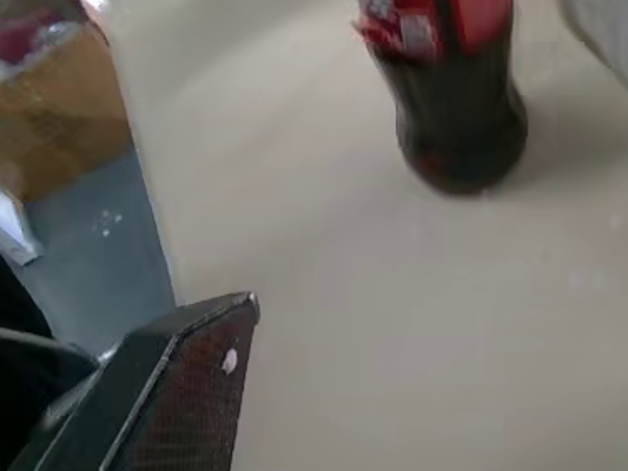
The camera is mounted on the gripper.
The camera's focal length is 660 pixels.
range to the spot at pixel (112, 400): 0.067 metres
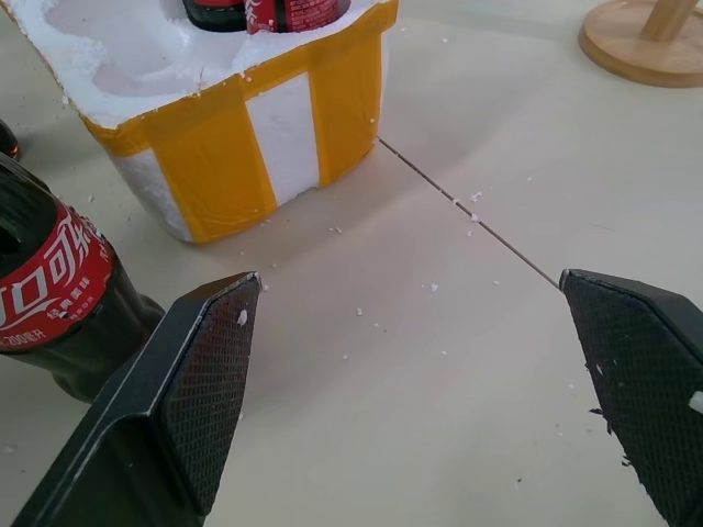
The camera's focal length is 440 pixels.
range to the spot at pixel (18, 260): 0.129 metres
